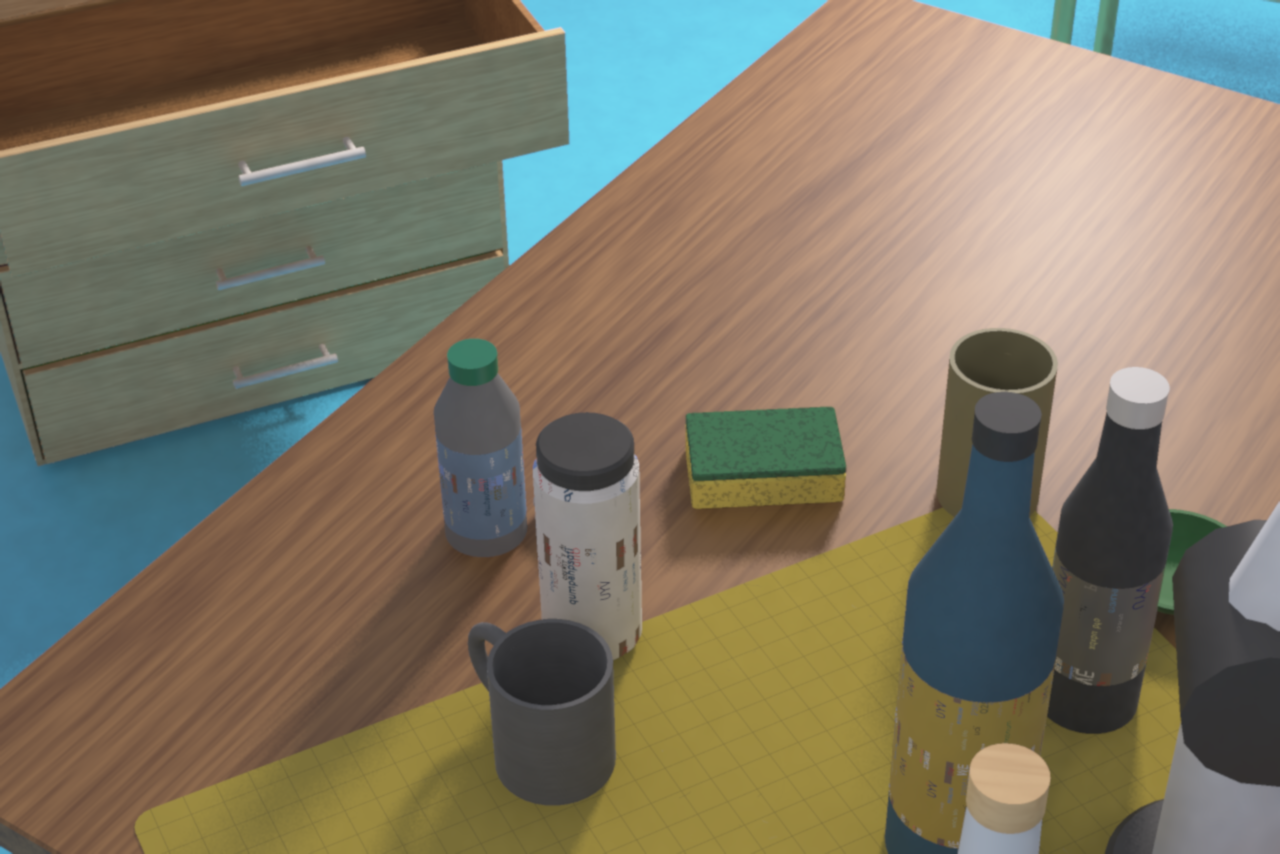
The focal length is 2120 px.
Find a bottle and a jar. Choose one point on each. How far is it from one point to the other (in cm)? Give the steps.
Bottle: at (1112, 562), depth ≈ 112.9 cm
Jar: at (589, 526), depth ≈ 118.5 cm
Gap in the image plane ≈ 28.0 cm
Depth gap = 118.5 − 112.9 = 5.6 cm
Distance = √(gap in the image plane² + depth gap²) = √(28.0² + 5.6²) = 28.6 cm
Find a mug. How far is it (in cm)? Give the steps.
Position in the image: (548, 736)
Edge pixels: (538, 620), (548, 805)
Span in pixels = √((548 − 538)² + (805 − 620)²) = 185 px
Physical span ≈ 10.2 cm
Distance = focal length × physical span / span in pixels = 2120 × 10.2 / 185 = 116.9 cm
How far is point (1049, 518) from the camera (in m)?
1.36
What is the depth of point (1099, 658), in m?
1.18
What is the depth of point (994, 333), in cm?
133.1
